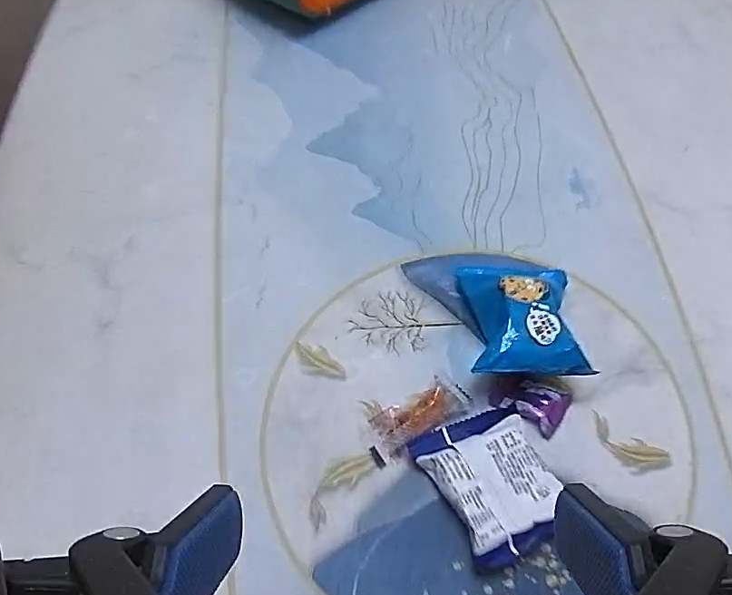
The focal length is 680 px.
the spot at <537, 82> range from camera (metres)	0.53
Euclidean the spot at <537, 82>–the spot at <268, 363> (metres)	0.32
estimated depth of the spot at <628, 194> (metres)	0.46
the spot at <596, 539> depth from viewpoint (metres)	0.11
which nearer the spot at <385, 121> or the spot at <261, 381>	spot at <261, 381>
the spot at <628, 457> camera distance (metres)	0.36
